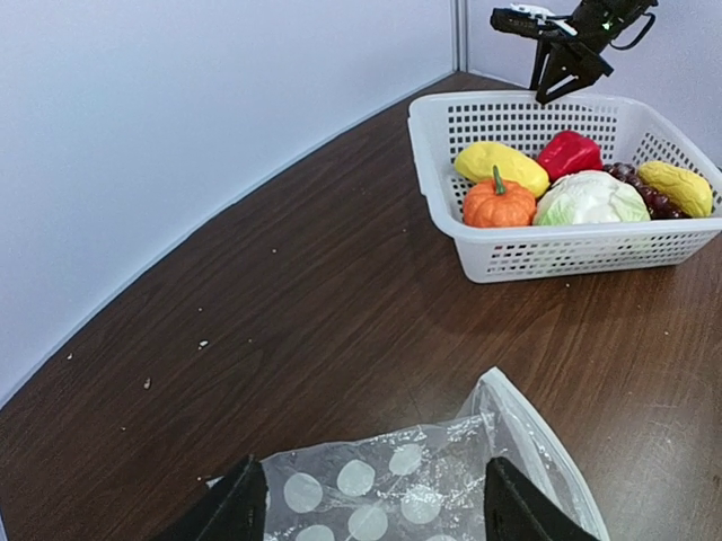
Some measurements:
[request] If this photo were printed and then turned round through a full circle, which side would the orange pumpkin be on, left or right?
[reply] right
[request] A crop window starts centred on the image; to bring it closer to the orange pumpkin, should it slide left or right?
[reply] right
